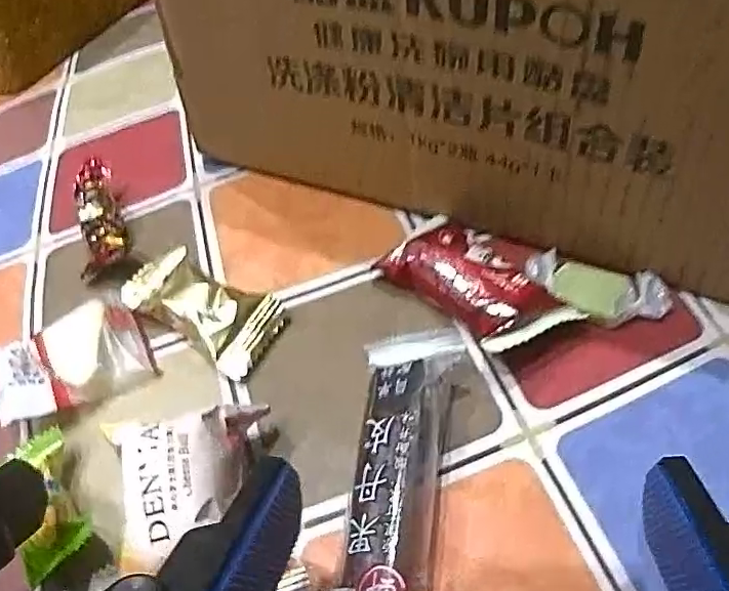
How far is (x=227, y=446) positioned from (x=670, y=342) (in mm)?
134

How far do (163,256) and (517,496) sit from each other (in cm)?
14.2

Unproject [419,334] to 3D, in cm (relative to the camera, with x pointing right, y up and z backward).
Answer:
(1.7, -1.2, -19.2)

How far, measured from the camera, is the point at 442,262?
0.620ft

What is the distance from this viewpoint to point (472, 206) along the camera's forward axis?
20.8cm

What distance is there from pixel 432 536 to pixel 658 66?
13.2cm

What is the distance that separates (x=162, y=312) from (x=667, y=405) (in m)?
0.161

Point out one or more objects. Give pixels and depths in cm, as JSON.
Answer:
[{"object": "red wrapper", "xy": [464, 282], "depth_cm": 18.4}, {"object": "box", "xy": [524, 28], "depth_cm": 14.7}, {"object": "DENMA packet", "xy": [168, 481], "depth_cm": 13.9}, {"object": "basket", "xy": [23, 1], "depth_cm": 31.5}, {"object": "long dark bar", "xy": [383, 530], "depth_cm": 13.9}, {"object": "pale green candy", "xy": [594, 292], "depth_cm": 18.5}]

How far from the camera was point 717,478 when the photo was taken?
149 millimetres

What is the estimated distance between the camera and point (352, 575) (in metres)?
0.136

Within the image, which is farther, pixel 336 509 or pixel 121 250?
pixel 121 250

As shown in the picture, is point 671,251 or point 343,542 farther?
point 671,251

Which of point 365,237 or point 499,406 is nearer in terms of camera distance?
point 499,406

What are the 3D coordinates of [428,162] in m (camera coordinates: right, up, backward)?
(0.020, 0.043, -0.202)

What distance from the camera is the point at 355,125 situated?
203 mm

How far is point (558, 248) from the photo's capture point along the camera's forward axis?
0.202 m

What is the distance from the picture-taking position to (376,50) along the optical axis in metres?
0.175

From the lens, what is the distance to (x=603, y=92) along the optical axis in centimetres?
15.0
